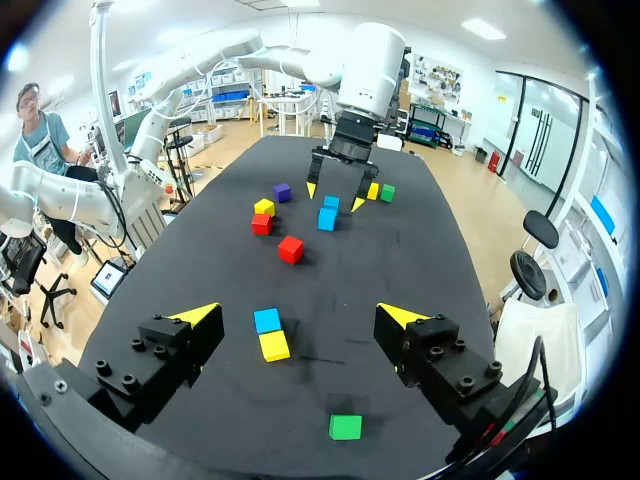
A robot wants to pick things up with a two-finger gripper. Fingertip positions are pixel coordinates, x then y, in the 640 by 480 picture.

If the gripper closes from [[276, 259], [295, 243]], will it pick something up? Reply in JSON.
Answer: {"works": true}

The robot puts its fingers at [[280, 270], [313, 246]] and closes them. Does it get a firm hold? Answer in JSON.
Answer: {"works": true}

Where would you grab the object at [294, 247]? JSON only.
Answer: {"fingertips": [[271, 253], [303, 265]]}

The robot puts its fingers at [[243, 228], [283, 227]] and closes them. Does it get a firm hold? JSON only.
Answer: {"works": true}

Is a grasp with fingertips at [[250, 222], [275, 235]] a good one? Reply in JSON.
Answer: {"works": true}

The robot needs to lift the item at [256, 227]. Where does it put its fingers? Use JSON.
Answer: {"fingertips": [[249, 227], [276, 229]]}

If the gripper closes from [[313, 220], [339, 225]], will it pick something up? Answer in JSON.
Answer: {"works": true}

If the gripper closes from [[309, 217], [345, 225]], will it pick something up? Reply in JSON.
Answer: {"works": true}

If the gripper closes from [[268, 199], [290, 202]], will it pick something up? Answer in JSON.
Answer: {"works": false, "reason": "slips"}

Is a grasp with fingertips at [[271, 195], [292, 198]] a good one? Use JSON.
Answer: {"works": true}

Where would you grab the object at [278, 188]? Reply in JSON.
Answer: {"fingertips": [[271, 199], [292, 193]]}

